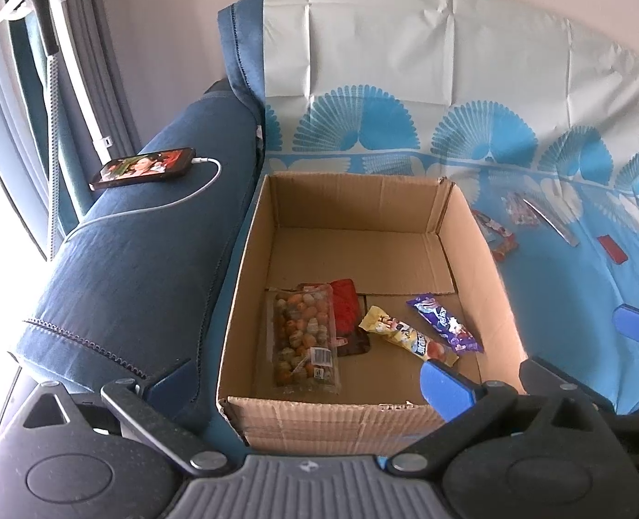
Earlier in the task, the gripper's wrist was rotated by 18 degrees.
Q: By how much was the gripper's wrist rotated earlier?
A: 18 degrees
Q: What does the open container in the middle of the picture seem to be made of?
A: It seems to be made of brown corrugated cardboard.
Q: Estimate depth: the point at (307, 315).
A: 401 millimeters
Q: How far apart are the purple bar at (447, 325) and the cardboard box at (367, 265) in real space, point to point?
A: 154 millimeters
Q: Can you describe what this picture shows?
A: A gripper reaches toward an open box holding several packaged snacks, set on a blue and white patterned cloth beside a blue padded armrest with a phone plugged into a white cable.
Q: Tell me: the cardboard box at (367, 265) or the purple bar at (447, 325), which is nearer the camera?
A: the purple bar
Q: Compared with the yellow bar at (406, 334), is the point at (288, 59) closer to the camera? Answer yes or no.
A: no
